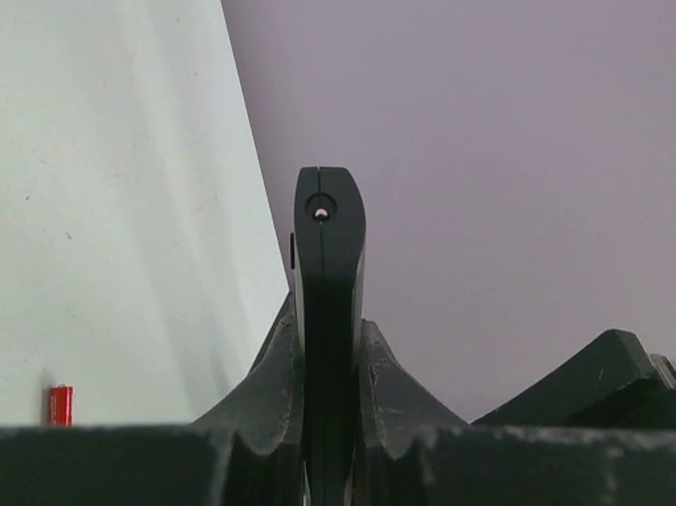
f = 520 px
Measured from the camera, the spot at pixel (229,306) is 19.7 in away.
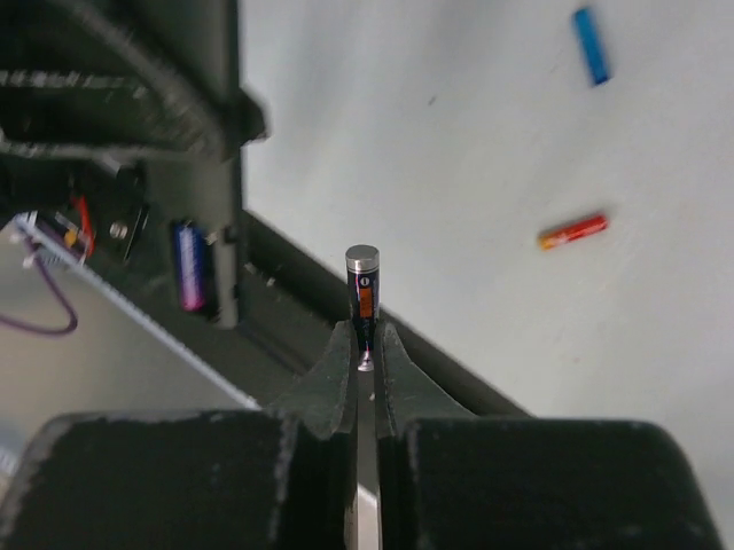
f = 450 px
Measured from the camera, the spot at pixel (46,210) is 15.2 in away.
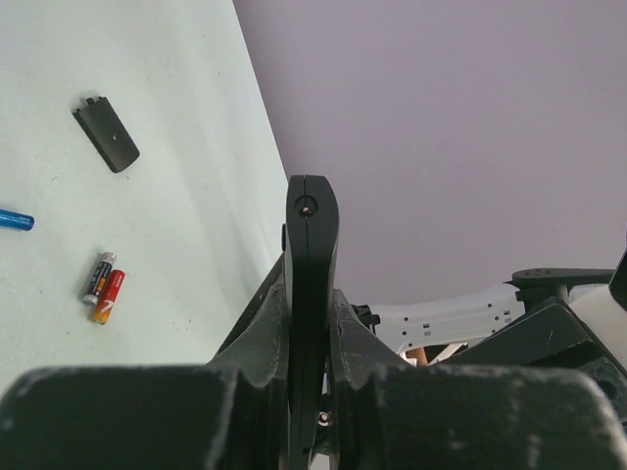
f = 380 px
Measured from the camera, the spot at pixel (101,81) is 12.8 in away.
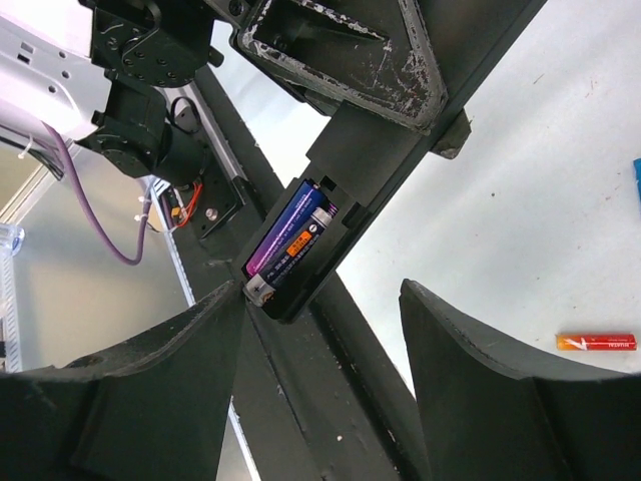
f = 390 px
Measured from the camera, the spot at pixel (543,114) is 12.2 in away.
